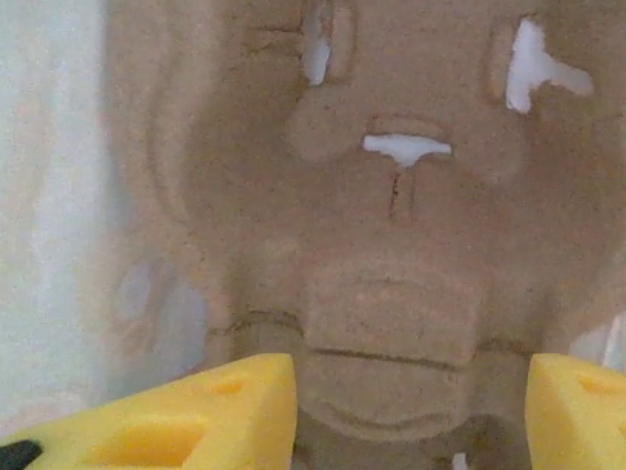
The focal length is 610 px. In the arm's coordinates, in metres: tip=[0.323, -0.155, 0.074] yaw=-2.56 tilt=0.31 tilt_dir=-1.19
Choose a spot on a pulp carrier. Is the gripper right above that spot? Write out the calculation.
Pulp carrier: at (424, 79)
Where the gripper would land: (409, 375)
Offset right in the image ≈ 0.005 m
Offset up in the image ≈ 0.046 m
Image right, in the arm's axes = (cos(yaw), sin(yaw)) = (cos(-2.56), sin(-2.56)) = (-0.836, -0.549)
Image up, in the arm's axes = (-sin(yaw), cos(yaw)) = (0.549, -0.836)
Move = offset right × image right + offset up × image up = 0.005 × (-0.836, -0.549) + 0.046 × (0.549, -0.836) = (0.021, -0.041) m
New position = tip + move = (0.323, -0.155) + (0.021, -0.041) = (0.344, -0.196) m
Length of the move = √(0.021² + (-0.041)²) = 0.046 m
Lined up (within 0.02 m)? 0.046 ≥ 0.02, so no
